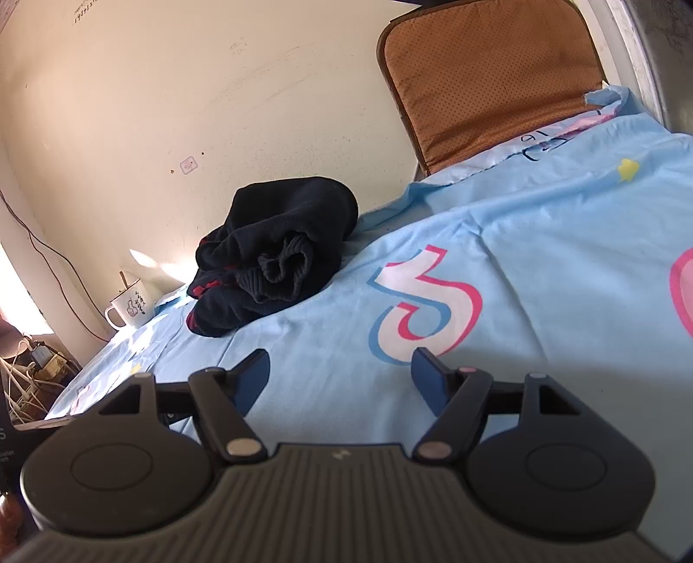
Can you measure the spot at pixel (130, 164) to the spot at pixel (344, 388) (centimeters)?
48.2
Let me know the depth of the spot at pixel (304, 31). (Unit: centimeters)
30.0
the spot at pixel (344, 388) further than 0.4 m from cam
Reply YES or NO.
NO
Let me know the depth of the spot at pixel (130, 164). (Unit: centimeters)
40.2
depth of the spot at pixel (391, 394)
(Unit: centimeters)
14.4
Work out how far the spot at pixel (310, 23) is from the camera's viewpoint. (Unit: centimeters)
29.4
